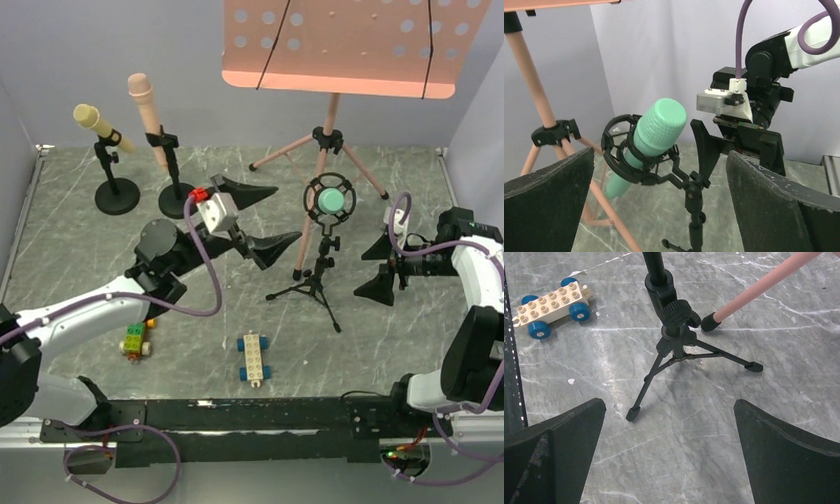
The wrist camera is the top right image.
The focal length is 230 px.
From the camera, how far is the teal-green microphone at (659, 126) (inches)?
roughly 8.6 in
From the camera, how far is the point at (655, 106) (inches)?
roughly 8.7 in
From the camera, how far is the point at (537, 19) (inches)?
roughly 22.1 in
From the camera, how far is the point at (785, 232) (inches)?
roughly 2.9 in
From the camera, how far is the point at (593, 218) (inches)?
roughly 18.5 in
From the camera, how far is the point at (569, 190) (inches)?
roughly 4.4 in
